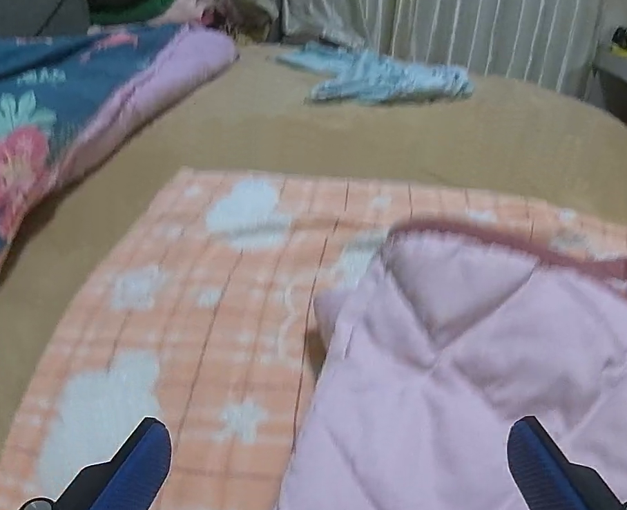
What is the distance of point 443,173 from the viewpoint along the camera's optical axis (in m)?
0.622

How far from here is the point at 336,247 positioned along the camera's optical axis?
442mm

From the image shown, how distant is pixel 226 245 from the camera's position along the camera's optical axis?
441 millimetres

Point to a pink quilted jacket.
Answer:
(458, 455)

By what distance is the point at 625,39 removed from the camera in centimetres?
198.2

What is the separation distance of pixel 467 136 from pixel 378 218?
0.409m

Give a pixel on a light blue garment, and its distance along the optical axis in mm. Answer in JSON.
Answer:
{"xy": [385, 74], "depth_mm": 966}

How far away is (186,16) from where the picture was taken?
1.497 metres

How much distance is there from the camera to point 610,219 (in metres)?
0.556

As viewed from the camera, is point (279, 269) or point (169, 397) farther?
point (279, 269)

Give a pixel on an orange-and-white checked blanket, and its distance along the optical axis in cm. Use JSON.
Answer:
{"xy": [213, 310], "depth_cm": 36.7}

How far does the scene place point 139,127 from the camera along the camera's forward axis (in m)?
0.765

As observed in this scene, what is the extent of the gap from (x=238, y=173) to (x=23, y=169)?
11.44 inches

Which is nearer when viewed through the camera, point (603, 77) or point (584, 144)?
point (584, 144)

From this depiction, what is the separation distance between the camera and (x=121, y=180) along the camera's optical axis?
1.901 feet

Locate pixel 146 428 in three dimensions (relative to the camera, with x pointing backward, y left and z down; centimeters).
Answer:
(-9.9, 4.5, 4.4)

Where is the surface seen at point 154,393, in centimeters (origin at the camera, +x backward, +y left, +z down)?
(-29.5, 12.3, 10.2)

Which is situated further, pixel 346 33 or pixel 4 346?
pixel 346 33

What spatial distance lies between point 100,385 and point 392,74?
3.061 feet

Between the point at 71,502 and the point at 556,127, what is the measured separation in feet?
3.857

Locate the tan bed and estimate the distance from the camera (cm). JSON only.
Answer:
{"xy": [475, 144], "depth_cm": 74.4}
